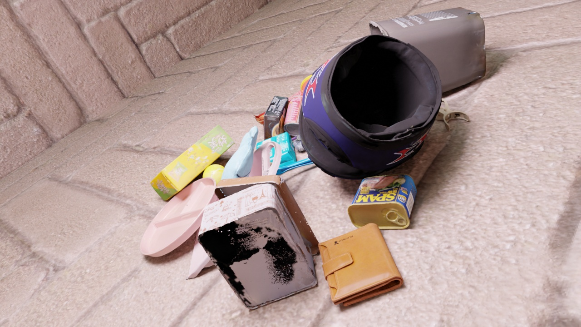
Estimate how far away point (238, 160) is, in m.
0.81
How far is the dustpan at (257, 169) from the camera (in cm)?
85.8
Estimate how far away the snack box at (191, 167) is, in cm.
112.7
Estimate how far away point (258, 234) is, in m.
0.61
